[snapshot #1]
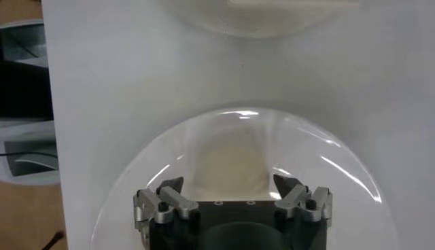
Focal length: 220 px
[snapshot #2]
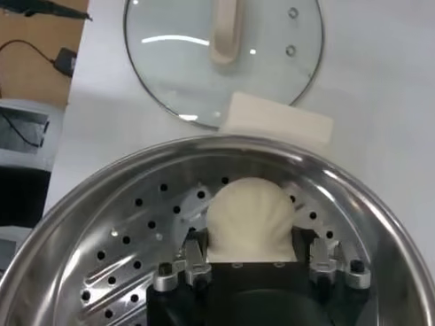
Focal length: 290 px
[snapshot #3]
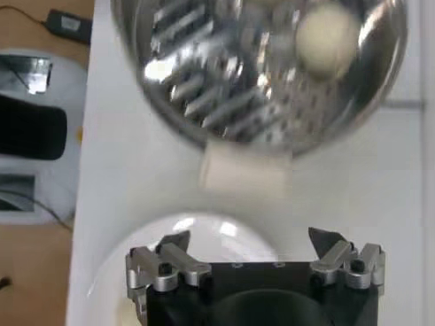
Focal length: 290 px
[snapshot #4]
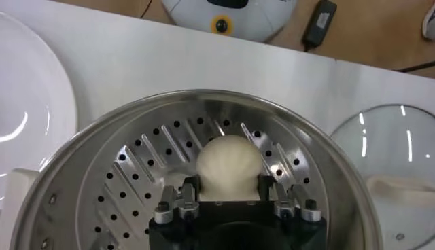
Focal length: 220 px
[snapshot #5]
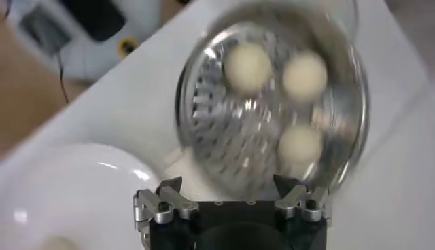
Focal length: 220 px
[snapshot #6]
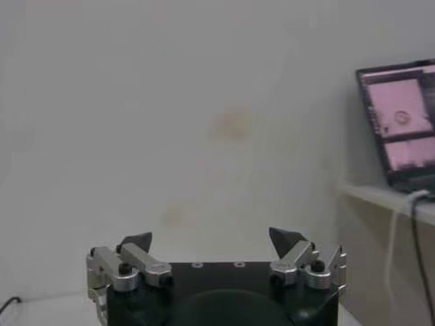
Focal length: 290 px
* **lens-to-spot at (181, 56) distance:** 0.623 m
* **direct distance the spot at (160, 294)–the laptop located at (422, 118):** 0.677 m
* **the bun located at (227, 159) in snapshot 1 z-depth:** 0.240 m
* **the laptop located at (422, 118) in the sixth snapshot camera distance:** 0.624 m
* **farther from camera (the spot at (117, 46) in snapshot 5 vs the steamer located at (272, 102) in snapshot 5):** The spot at (117, 46) in snapshot 5
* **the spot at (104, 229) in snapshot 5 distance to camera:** 0.449 m
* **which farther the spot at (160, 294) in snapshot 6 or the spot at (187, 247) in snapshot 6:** The spot at (187, 247) in snapshot 6
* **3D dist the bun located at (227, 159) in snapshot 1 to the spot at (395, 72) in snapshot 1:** 0.227 m
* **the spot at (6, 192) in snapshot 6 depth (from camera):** 0.593 m
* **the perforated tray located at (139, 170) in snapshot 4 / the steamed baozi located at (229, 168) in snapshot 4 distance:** 0.098 m
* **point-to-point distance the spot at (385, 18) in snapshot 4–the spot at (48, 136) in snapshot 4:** 1.449 m
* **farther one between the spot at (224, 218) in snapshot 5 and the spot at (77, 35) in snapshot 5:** The spot at (77, 35) in snapshot 5
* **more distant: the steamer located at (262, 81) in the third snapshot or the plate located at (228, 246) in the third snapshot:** The plate
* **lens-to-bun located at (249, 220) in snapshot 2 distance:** 0.215 m
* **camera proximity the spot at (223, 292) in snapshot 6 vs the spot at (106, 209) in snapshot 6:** The spot at (223, 292) in snapshot 6
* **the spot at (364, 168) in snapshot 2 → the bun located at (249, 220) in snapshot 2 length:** 0.269 m
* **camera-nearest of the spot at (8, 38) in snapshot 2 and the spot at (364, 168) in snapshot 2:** The spot at (364, 168) in snapshot 2
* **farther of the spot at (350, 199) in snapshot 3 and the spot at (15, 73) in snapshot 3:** The spot at (15, 73) in snapshot 3
